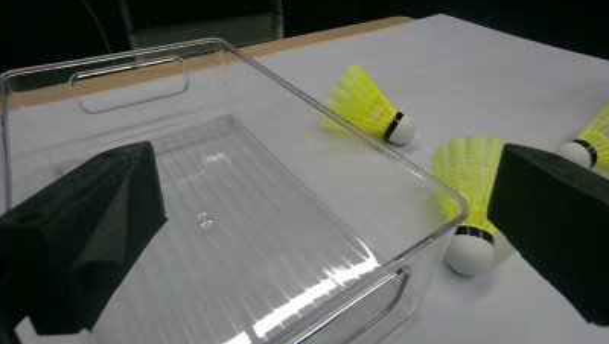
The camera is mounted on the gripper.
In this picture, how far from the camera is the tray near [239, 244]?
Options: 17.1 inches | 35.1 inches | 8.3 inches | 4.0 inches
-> 8.3 inches
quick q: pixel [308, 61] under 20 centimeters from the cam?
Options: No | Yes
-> No
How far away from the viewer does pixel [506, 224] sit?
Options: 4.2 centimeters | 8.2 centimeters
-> 8.2 centimeters
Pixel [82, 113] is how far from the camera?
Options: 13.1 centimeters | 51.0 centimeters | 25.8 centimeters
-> 25.8 centimeters
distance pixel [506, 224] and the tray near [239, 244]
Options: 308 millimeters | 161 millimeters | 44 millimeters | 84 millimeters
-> 161 millimeters
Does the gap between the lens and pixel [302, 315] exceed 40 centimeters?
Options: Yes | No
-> No
